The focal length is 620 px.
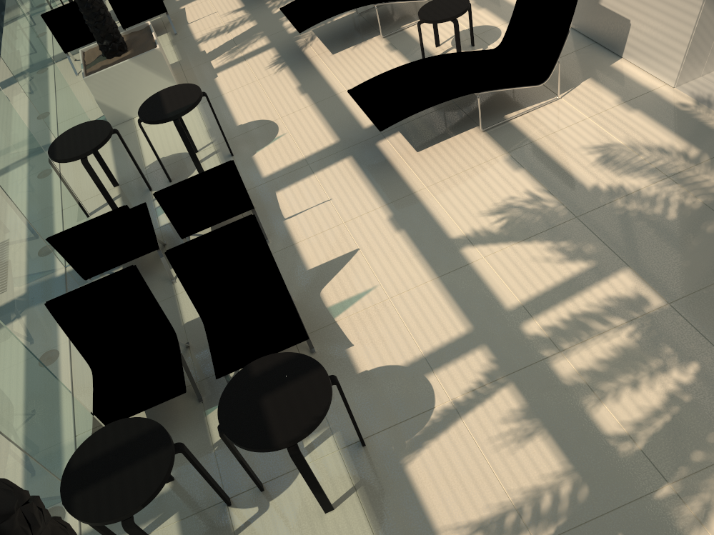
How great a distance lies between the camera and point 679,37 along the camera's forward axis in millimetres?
5980

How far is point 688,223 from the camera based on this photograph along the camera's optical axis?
4811mm

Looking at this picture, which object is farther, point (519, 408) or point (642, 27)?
point (642, 27)

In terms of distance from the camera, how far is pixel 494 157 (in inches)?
236

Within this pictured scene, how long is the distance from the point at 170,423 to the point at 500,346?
249 centimetres

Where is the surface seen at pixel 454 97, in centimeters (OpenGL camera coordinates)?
(88, 151, -603)

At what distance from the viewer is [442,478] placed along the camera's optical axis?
145 inches

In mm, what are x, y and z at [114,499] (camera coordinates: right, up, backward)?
(-1317, -1245, -3210)

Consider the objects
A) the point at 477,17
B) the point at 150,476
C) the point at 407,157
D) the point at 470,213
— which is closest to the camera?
the point at 150,476

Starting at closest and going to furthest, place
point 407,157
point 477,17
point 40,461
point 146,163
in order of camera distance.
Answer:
point 40,461, point 407,157, point 146,163, point 477,17

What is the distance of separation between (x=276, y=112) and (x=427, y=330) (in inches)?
159

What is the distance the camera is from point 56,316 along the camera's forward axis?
455 centimetres

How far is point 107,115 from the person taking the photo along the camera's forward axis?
8363 mm

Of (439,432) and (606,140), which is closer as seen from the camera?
(439,432)

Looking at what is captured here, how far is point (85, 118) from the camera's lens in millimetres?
8498

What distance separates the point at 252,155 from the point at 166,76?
2.13 m

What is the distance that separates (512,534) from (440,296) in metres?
2.01

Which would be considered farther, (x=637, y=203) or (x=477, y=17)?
(x=477, y=17)

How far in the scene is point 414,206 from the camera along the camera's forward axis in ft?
18.9

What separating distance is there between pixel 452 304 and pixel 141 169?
441 centimetres

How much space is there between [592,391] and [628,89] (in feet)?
11.6

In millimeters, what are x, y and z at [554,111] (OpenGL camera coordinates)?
(1884, 1455, -6316)

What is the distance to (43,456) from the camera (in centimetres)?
392
